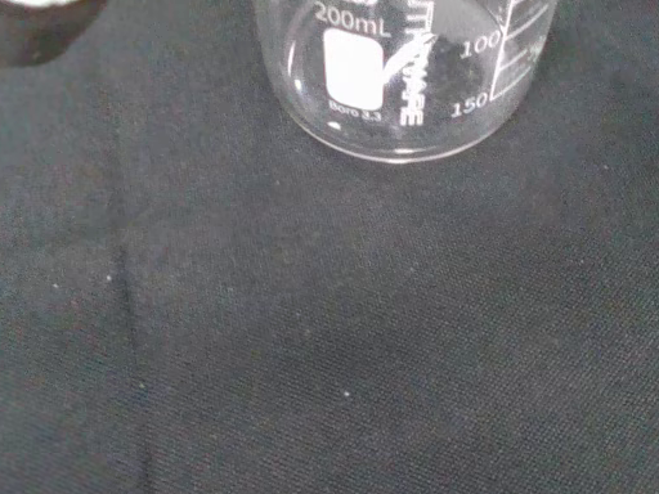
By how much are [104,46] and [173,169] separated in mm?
40

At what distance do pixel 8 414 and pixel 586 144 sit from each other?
133 millimetres

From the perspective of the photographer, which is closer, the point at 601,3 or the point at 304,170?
the point at 304,170

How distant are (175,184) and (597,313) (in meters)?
0.094

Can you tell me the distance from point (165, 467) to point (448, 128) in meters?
0.089

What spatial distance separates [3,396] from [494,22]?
0.116 meters

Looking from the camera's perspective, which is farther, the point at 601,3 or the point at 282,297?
the point at 601,3

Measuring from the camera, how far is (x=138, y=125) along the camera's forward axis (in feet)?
0.598

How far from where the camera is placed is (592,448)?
0.477ft

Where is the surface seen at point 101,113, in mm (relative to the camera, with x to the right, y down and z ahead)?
(-52, -30, 184)

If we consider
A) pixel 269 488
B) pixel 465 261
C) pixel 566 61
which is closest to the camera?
pixel 269 488

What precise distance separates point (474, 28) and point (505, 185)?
1.62 inches

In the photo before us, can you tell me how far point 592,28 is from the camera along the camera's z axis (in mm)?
193

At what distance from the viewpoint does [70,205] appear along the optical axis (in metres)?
0.173

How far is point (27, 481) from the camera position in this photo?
14.6cm

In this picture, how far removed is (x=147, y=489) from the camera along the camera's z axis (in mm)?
144

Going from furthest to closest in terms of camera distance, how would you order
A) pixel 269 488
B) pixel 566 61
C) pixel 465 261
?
pixel 566 61 → pixel 465 261 → pixel 269 488

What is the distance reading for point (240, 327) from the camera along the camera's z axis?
0.159m

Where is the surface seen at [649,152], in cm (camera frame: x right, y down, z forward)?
(7.2, -2.1, 17.6)

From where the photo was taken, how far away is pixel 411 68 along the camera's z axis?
0.150 metres

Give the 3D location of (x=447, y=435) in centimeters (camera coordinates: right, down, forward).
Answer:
(2.2, 3.6, 14.7)

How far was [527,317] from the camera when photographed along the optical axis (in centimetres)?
15.8

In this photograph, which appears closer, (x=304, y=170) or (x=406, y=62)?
(x=406, y=62)
